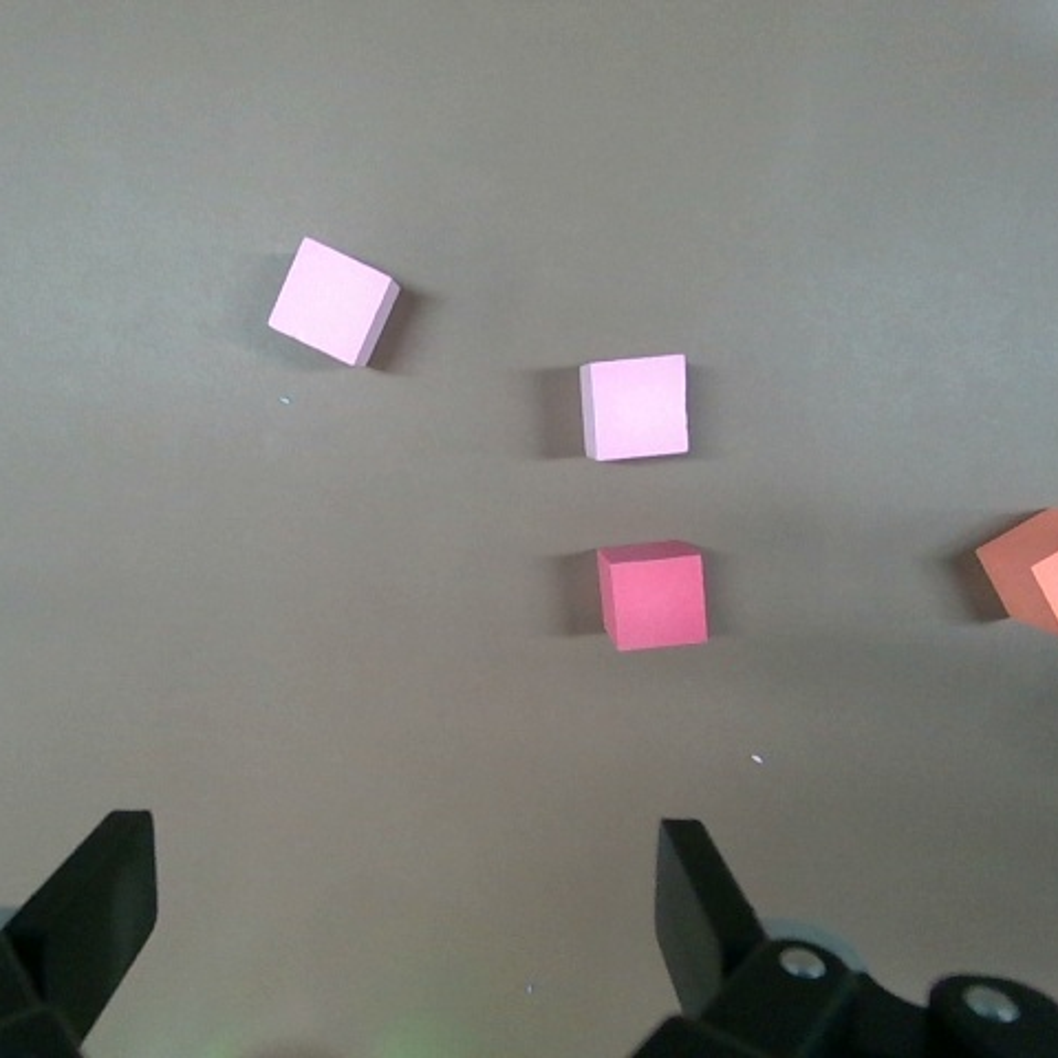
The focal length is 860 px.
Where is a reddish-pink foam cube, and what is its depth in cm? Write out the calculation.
Location: (653, 583)
Edges: (648, 545), (658, 646)
Size in the image = √((658 − 648)² + (646 − 545)²) = 101 px
Actual size ≈ 6.8 cm
Distance = focal length × actual size ÷ size in the image = 860 × 6.8 ÷ 101 = 57.9 cm
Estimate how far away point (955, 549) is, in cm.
61.3
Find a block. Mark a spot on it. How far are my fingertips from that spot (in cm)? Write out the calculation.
Where the fingertips would meet: at (407, 861), depth ≈ 16.4 cm
Block: at (333, 307), depth ≈ 53.2 cm
Forward = object depth − fingertip depth = 53.2 − 16.4 = 36.8 cm
Right of the fingertips ≈ -6.9 cm
Down from the fingertips ≈ -20.6 cm
Straight-line distance = √(forward² + right² + down²) = √(36.8² + (-6.9)² + (-20.6)²) = 42.7 cm
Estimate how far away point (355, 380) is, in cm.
60.1
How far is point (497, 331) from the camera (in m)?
0.593
